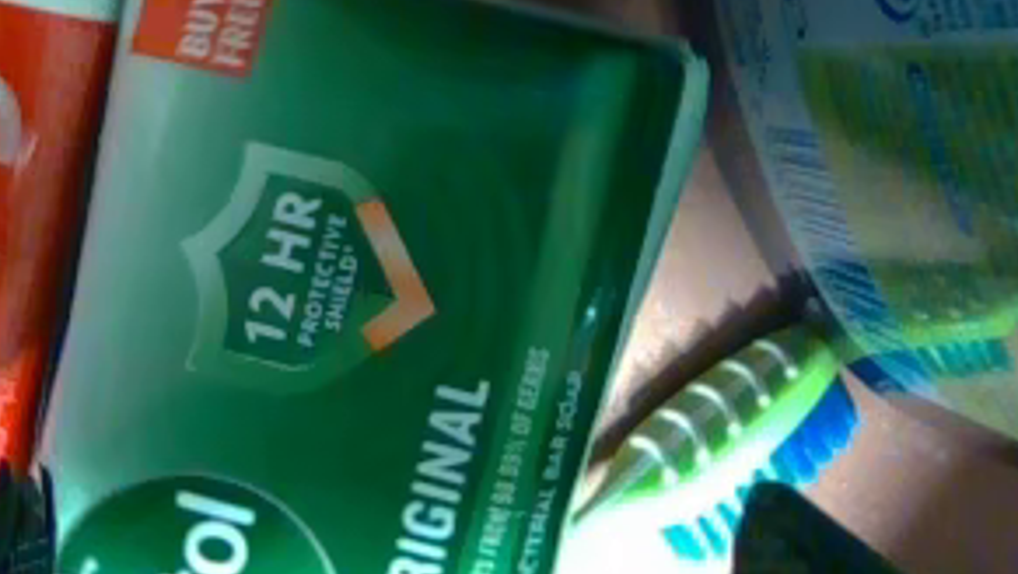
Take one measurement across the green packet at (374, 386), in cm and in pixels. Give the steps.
Actual size ≈ 4.7 cm
Endpoints: (70, 319), (590, 435)
Apparent size = sqrt((590 - 70)^2 + (435 - 319)^2) = 533 px
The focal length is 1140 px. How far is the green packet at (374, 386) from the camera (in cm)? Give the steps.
Depth = focal length * actual size / apparent size = 1140 * 4.7 / 533 = 10.1 cm
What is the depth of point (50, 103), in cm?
10.9
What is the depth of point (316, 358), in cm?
9.8
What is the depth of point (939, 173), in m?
0.085
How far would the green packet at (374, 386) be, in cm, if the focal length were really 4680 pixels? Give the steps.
Depth = focal length * actual size / apparent size = 4680 * 4.7 / 533 = 41.3 cm
